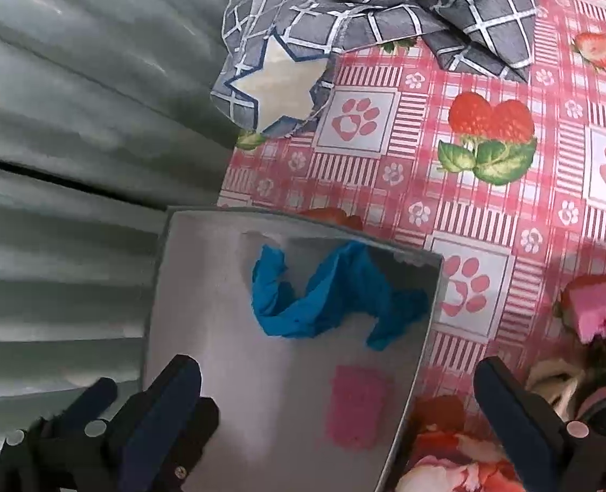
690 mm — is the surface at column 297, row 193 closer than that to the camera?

Yes.

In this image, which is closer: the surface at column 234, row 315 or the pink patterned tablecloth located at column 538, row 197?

The pink patterned tablecloth located at column 538, row 197.

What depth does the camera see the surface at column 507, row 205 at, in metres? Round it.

Approx. 0.22 m.

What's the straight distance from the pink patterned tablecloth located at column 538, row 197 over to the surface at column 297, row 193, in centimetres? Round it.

Approx. 21 cm.

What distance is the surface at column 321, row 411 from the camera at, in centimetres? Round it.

Approx. 26 cm.

